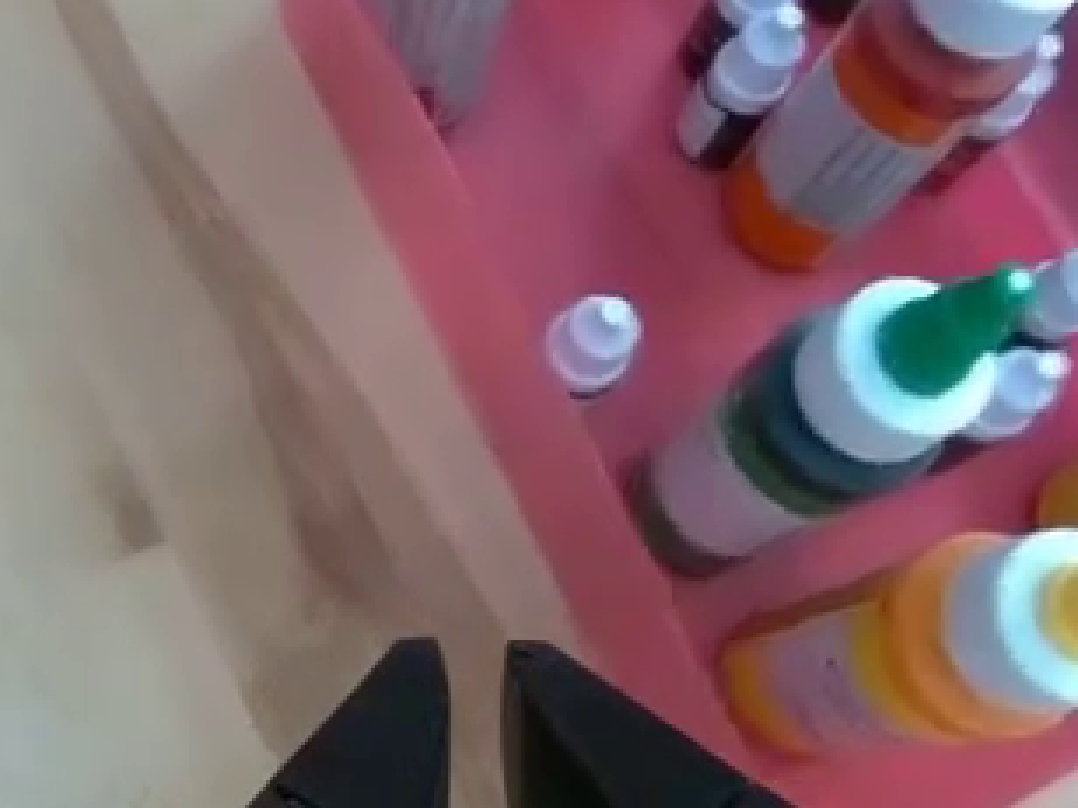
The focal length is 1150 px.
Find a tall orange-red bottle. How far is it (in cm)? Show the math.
Pixel: (925, 61)
Edge pixels: (864, 5), (978, 113)
Span in the image = sqrt((978 - 864)**2 + (113 - 5)**2) = 157 px
Physical span ~ 3.1 cm
Distance from the camera = focal length * physical span / span in the image = 1150 * 3.1 / 157 = 22.7 cm
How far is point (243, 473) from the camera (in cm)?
26.3
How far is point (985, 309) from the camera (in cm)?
16.2
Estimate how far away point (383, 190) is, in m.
0.270
